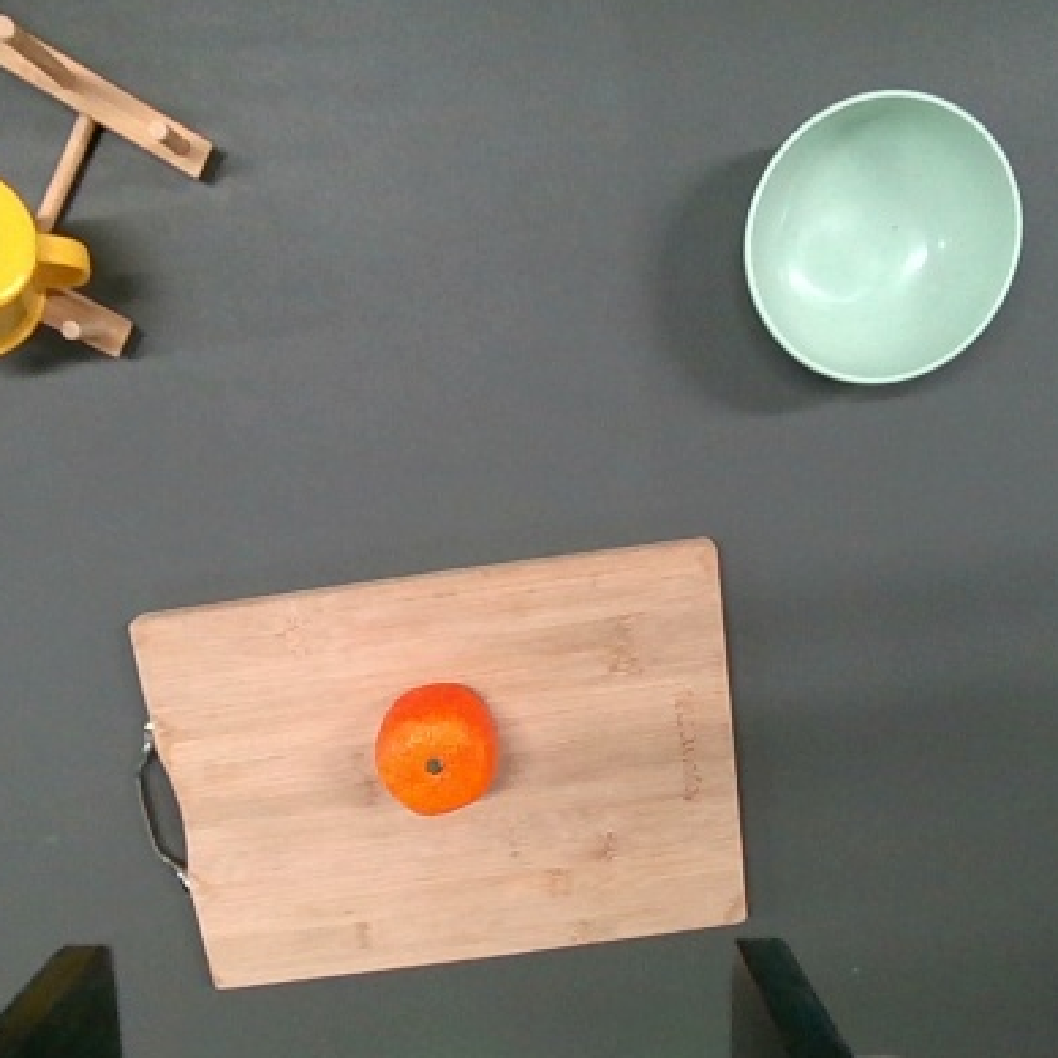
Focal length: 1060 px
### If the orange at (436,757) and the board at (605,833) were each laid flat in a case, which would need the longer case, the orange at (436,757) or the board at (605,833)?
The board.

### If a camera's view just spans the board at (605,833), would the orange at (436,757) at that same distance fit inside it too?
Yes.

